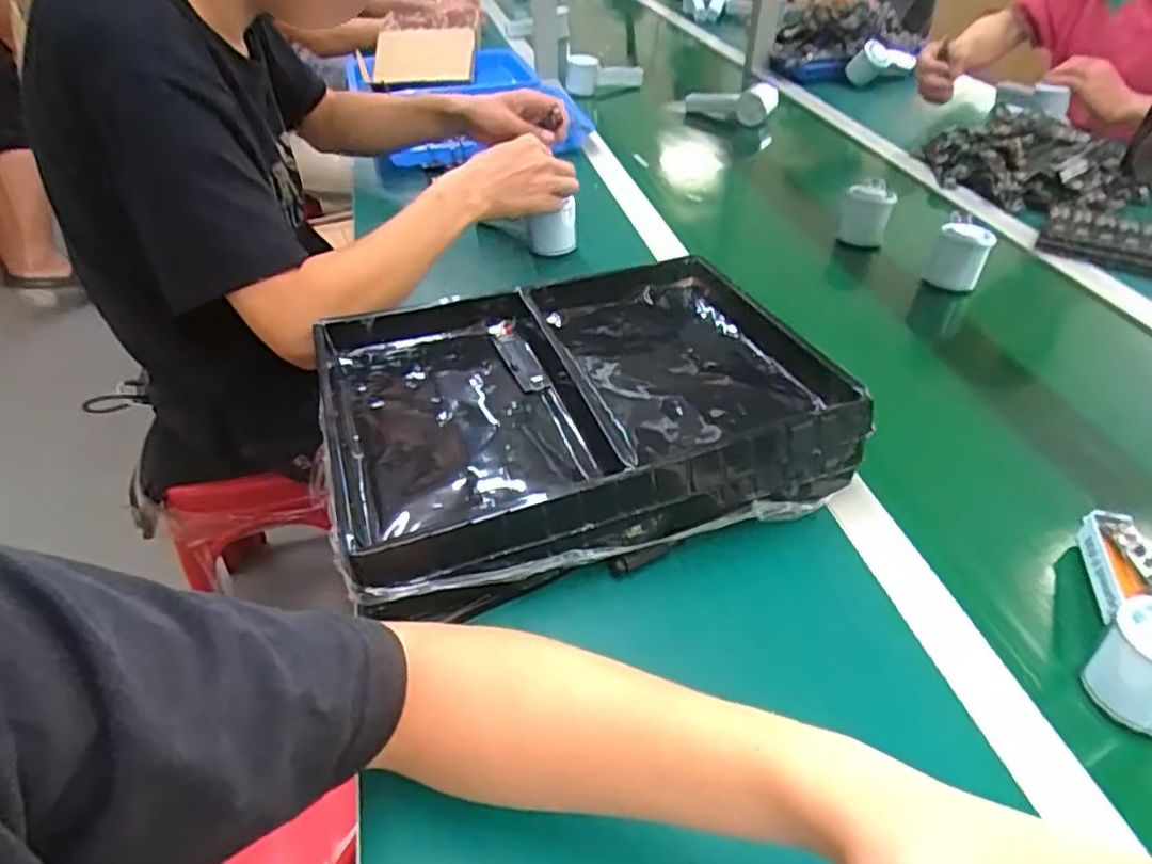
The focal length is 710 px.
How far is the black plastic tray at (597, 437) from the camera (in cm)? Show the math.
Endpoints: (327, 493), (871, 395)
True size: about 44.3 cm
Size in the image = sqrt((871 - 327)^2 + (493 - 395)^2) = 553 px
Depth = focal length * true size / size in the image = 710 * 44.3 / 553 = 56.9 cm
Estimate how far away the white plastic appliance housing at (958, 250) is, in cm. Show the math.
Endpoints: (974, 223), (943, 290)
True size: about 8.3 cm
Size in the image = sqrt((974 - 943)^2 + (290 - 223)^2) = 74 px
Depth = focal length * true size / size in the image = 710 * 8.3 / 74 = 79.6 cm
